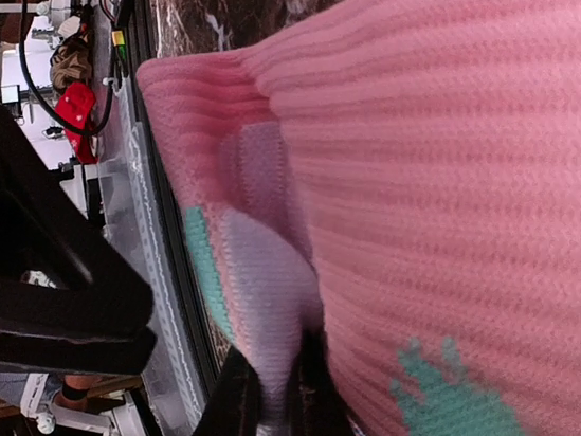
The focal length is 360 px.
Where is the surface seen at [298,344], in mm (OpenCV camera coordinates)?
(2, 25, 69)

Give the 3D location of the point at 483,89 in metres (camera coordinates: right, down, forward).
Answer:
(0.023, -0.015, 0.038)

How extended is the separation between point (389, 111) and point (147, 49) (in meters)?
0.21

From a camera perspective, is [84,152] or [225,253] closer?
[225,253]

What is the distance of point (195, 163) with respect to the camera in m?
0.07

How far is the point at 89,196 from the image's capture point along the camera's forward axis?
75.0cm

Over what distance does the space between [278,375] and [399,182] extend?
0.140 feet

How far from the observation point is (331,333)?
6.7cm

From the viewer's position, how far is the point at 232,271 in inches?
2.59

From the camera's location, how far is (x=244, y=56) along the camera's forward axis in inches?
3.12

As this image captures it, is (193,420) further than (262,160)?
Yes

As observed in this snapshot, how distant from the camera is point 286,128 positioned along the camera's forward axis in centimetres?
7.3

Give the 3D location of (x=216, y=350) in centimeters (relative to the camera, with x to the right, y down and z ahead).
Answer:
(-4.0, 7.2, 18.4)

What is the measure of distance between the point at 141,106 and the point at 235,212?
21.6cm

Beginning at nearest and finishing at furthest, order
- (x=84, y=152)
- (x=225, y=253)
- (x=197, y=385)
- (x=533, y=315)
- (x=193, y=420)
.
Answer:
(x=533, y=315), (x=225, y=253), (x=197, y=385), (x=193, y=420), (x=84, y=152)

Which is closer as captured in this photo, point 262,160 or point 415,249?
point 415,249

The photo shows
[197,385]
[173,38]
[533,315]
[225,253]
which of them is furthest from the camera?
[197,385]

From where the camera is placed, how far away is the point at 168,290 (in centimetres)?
24.0

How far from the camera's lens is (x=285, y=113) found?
72mm

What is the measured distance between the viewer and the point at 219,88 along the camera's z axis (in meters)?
0.08

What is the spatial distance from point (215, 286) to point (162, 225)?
0.18m
